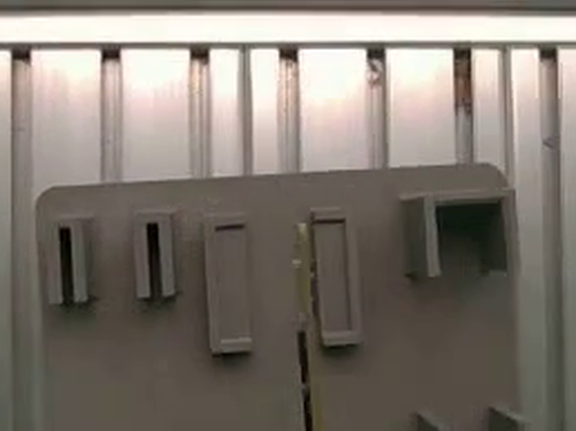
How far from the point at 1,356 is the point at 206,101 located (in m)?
0.14

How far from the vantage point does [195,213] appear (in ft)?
1.26

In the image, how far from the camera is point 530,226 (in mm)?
404

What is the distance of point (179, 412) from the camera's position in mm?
382

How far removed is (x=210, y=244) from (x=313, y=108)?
0.08 meters

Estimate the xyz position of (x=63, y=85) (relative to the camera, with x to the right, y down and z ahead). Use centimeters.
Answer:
(-10.0, -5.8, 39.2)

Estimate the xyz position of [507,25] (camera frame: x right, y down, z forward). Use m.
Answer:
(0.100, -0.087, 0.406)

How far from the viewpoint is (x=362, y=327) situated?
0.39m

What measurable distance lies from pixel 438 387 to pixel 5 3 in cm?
25.7

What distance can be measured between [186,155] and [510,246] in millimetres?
144

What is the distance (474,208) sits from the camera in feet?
1.24

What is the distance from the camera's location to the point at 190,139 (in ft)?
1.30

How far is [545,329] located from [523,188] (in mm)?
65

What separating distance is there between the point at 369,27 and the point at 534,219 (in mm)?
115

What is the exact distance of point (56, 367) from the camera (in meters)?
0.38

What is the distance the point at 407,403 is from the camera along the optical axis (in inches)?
15.30

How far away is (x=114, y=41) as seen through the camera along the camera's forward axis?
0.39m

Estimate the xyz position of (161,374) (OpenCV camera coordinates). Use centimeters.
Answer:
(-5.5, 6.9, 38.2)
